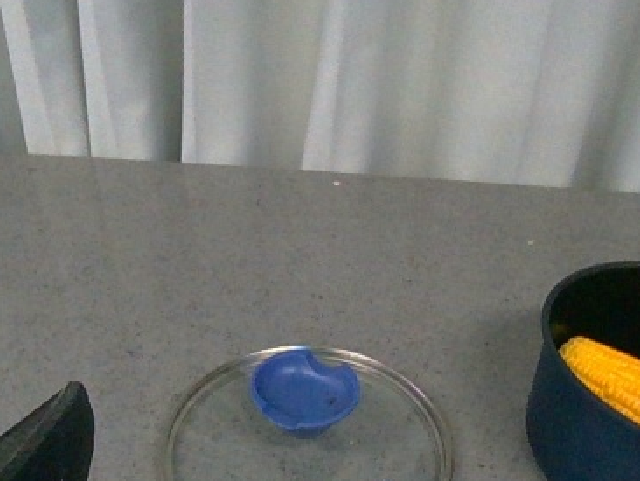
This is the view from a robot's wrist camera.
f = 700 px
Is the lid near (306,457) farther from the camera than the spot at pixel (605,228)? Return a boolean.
False

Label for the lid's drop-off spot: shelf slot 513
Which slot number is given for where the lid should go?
The lid should go in shelf slot 513.

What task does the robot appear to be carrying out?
It seems to be handling a pot and its lid, perhaps to cover or uncover the pot.

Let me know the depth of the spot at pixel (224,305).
About 530mm.

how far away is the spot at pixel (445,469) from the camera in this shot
About 397mm.

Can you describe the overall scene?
A grey speckled tabletop stands in front of a pale, pleated curtain. A round transparent lid with a blue knob lies near the bottom of the view, and a dark pot holding something yellow like corn sits at the right. A dark fingertip, likely the gripper's, pokes in at the lower left.

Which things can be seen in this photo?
A clear lid with a blue knob, a dark pot, a yellow corn cob, a grey speckled surface, a pale curtain and part of a dark gripper are in view.

